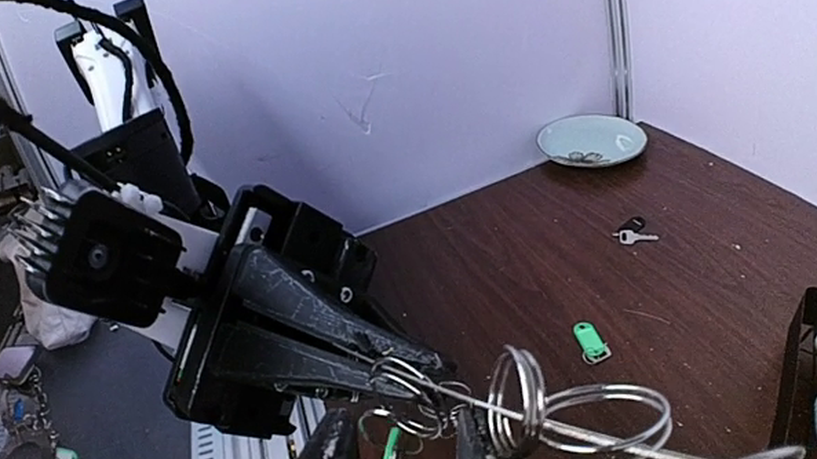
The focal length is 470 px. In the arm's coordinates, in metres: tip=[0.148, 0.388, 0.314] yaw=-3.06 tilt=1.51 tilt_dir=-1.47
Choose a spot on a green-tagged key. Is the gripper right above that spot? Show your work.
Green-tagged key: pixel (595, 352)
Spot straight below the gripper: below the image
Offset right in the image ~ 0.132 m
Offset up in the image ~ 0.240 m
Image right, in the arm's axes = (cos(yaw), sin(yaw)) = (cos(-3.06), sin(-3.06)) = (-0.997, -0.082)
Image up, in the arm's axes = (-sin(yaw), cos(yaw)) = (0.082, -0.997)
Move = offset right * image right + offset up * image up = 0.132 * (-0.997, -0.082) + 0.240 * (0.082, -0.997) = (-0.112, -0.250) m
Goal = tip + move = (0.148, 0.388) + (-0.112, -0.250) = (0.036, 0.138) m
Length of the move = sqrt((-0.112)**2 + (-0.250)**2) = 0.274 m
Lined up (within 0.02 m)? 0.274 >= 0.02, so no
